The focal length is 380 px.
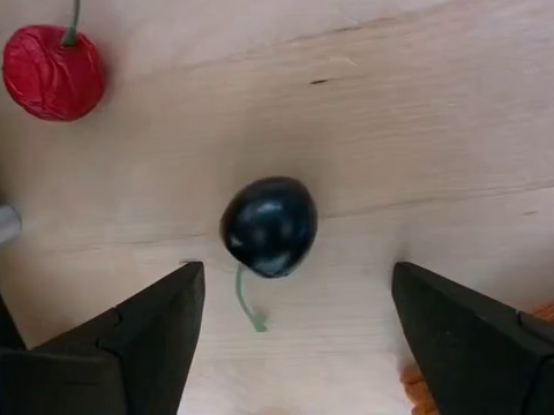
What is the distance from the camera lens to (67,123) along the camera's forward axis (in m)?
0.10

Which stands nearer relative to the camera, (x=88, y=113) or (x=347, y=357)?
(x=88, y=113)

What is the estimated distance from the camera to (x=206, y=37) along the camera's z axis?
9.3cm

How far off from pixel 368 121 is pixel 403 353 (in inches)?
3.00

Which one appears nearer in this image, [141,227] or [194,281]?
[194,281]

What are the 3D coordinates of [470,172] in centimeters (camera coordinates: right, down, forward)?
(5.0, -0.9, 10.0)

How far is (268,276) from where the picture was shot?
0.10 metres

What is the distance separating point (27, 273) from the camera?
12.5 centimetres

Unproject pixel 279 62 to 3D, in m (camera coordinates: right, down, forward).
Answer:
(0.001, -0.036, 0.094)

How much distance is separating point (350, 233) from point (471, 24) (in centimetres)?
5.9

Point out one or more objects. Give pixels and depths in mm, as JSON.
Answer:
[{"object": "dark berry", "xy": [270, 226], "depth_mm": 93}]

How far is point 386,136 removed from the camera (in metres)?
0.10

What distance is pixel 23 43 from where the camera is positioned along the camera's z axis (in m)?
0.09

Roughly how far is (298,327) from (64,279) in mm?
82

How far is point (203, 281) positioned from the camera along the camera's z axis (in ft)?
0.35

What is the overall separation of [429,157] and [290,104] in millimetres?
39

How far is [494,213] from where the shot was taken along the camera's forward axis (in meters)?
0.10
